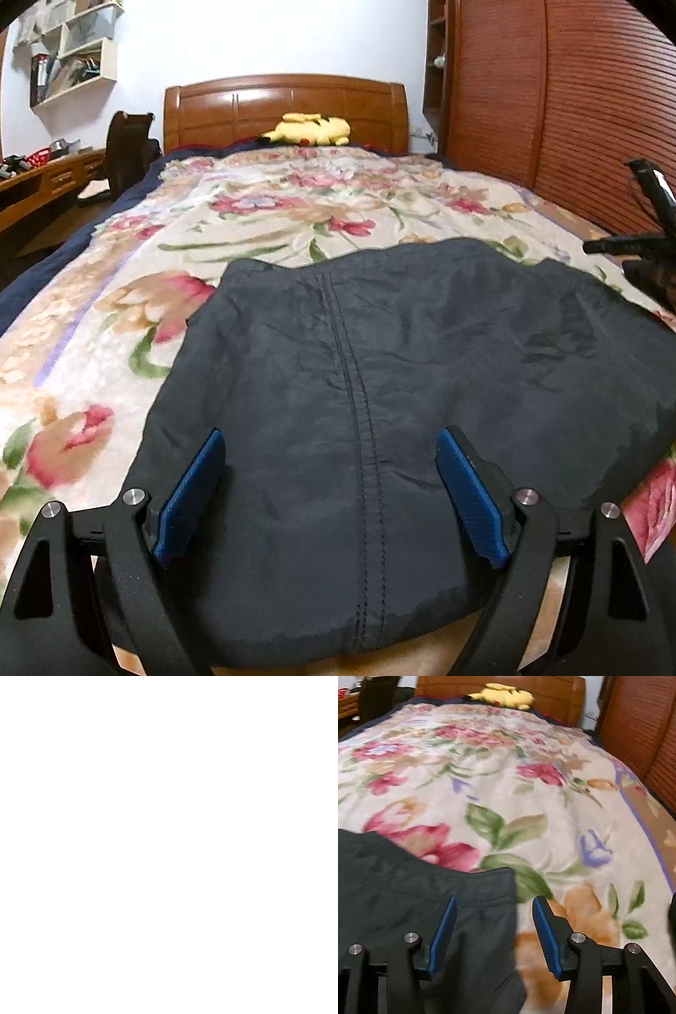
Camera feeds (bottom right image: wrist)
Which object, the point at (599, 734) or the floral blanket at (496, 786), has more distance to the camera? point at (599, 734)
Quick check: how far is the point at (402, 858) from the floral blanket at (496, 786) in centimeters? 23.6
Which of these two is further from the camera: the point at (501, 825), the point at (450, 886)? point at (501, 825)
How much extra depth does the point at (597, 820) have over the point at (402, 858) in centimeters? 15.1
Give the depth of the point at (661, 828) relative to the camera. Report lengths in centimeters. 34.2
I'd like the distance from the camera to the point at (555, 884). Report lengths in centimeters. 23.1
